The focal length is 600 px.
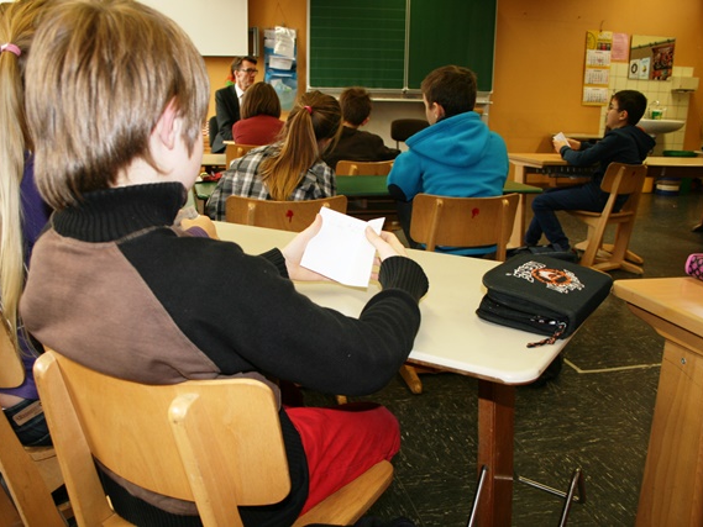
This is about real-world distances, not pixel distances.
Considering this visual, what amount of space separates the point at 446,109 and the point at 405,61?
4187 mm

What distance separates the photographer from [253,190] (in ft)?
7.94

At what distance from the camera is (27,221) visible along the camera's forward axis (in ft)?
3.67

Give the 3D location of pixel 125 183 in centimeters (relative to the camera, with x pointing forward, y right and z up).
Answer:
(77, -29, 10)

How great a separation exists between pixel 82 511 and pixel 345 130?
3265 mm

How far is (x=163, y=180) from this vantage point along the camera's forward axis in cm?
79

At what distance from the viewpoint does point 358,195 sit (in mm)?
2786

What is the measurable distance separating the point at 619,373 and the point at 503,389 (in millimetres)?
1577

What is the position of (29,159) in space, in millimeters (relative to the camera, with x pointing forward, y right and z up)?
(1117, -610, 196)

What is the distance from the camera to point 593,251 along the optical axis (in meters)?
3.94

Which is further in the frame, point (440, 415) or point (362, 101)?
point (362, 101)

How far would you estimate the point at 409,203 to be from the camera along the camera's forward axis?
2.89m

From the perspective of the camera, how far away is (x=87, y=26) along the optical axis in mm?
706

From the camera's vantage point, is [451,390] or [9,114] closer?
[9,114]

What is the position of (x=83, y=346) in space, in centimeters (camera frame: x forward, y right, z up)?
(72, -32, -10)

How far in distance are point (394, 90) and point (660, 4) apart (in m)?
3.80

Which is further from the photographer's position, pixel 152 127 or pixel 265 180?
pixel 265 180

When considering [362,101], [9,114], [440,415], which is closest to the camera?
[9,114]

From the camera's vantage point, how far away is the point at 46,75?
2.31 feet

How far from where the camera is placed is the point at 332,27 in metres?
6.46

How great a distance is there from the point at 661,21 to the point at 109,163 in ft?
28.5

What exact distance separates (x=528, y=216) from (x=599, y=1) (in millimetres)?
3748

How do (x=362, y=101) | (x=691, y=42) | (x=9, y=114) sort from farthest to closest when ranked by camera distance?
1. (x=691, y=42)
2. (x=362, y=101)
3. (x=9, y=114)
